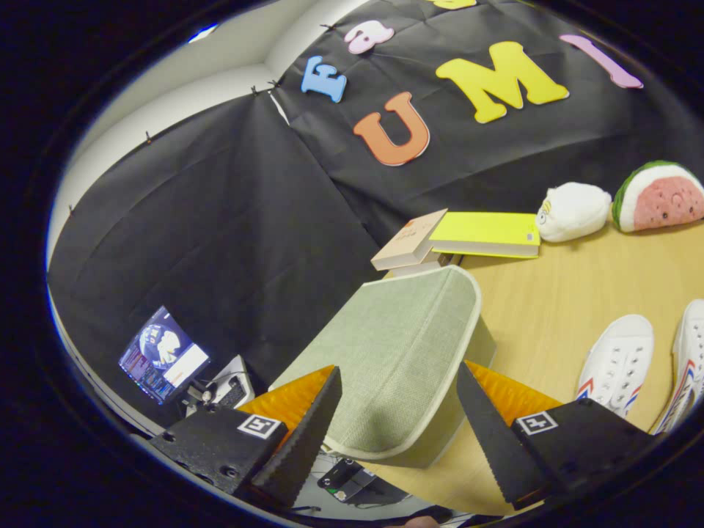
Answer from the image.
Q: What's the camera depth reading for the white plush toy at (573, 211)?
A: 292 millimeters.
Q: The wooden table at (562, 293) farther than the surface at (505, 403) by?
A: 194 millimeters.
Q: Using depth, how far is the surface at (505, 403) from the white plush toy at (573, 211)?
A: 457 millimeters.
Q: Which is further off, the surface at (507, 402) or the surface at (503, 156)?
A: The surface at (503, 156).
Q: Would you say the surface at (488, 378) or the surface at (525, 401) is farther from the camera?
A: The surface at (488, 378).
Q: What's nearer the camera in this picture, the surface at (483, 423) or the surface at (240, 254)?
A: The surface at (483, 423).
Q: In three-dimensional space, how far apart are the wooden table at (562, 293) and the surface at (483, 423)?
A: 340 millimeters.
